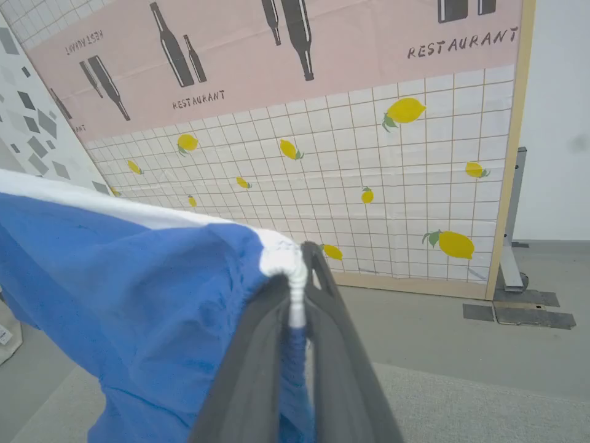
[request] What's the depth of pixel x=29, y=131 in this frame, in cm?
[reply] 111.5 centimeters
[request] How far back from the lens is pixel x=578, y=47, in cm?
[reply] 60.5 centimeters
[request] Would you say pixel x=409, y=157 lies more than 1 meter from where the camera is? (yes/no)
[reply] No
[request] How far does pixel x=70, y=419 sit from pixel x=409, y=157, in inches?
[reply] 31.6 inches
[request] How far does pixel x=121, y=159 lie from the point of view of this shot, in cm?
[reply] 102.8 centimeters
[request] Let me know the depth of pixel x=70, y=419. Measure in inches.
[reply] 18.3 inches
